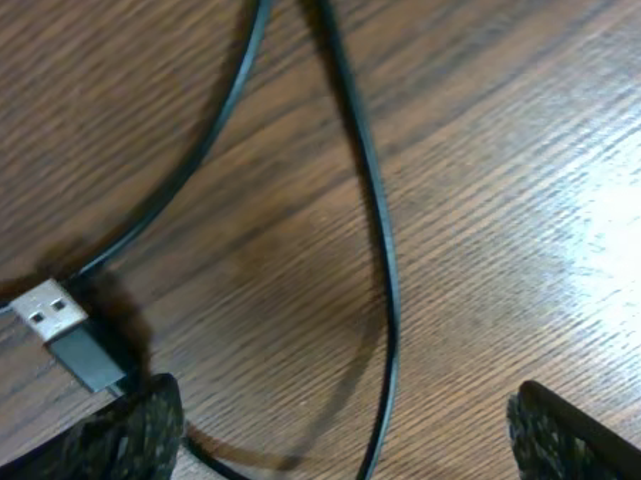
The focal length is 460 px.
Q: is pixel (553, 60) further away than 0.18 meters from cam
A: no
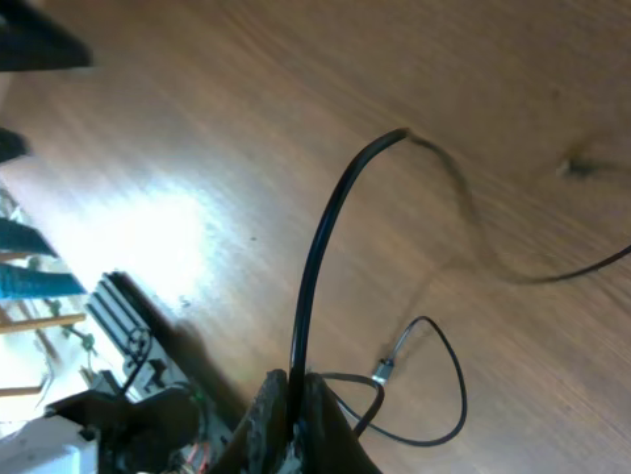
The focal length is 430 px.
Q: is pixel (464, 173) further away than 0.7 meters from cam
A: no
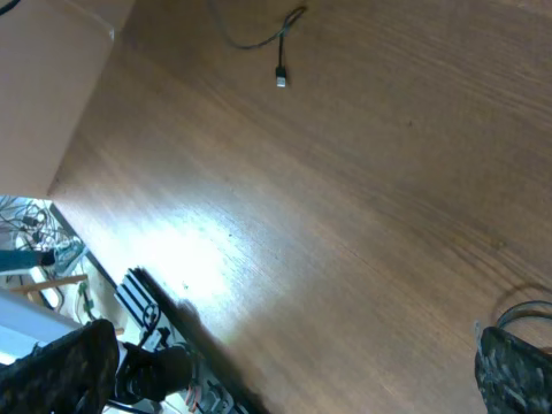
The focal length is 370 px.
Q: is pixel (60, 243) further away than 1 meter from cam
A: yes
